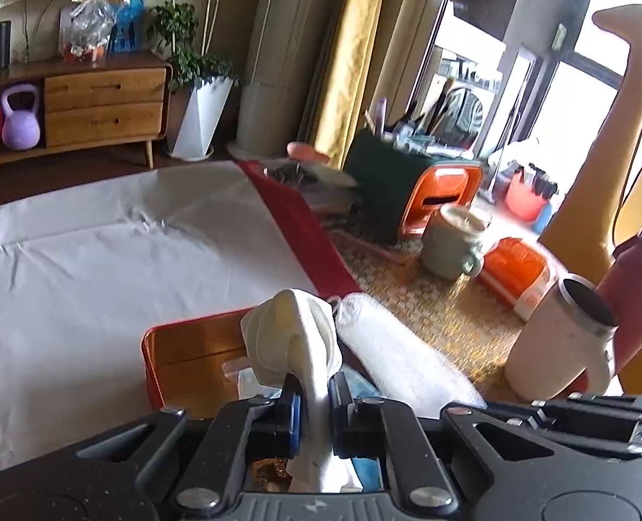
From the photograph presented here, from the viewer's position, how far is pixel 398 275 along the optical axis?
1.741 ft

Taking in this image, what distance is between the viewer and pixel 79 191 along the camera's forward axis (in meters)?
0.501

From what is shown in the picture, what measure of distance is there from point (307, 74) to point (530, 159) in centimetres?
177.1

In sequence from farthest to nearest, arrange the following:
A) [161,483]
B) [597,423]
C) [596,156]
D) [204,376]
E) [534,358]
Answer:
[596,156]
[534,358]
[204,376]
[597,423]
[161,483]

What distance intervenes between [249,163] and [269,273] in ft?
0.636

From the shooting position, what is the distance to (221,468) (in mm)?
64

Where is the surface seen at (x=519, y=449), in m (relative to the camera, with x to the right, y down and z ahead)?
(0.044, 0.041, 0.072)

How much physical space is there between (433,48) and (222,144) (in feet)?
3.573

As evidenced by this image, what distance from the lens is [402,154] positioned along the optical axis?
519mm

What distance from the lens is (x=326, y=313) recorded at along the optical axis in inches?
5.51

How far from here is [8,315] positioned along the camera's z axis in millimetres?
308

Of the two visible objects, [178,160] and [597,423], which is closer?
[597,423]

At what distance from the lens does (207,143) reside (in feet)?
5.640

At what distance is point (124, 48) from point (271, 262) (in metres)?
1.585

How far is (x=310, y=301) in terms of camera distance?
141 millimetres

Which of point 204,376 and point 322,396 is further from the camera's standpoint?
point 204,376

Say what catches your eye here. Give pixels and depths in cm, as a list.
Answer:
- cream-white cloth (292, 336): 13.0 cm
- gauze mask (398, 358): 19.8 cm
- red tray (151, 358): 27.6 cm

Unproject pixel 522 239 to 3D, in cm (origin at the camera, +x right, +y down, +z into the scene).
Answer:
(30.6, -3.6, 55.1)
